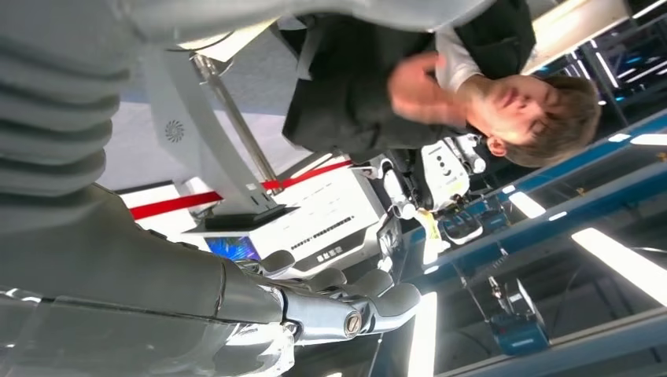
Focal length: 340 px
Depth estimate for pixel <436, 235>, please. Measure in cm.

220.1

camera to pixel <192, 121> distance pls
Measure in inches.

55.6

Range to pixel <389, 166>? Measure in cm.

209.4

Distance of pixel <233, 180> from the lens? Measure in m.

1.396

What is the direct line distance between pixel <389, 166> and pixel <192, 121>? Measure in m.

1.168

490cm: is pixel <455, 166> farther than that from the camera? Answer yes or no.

No.

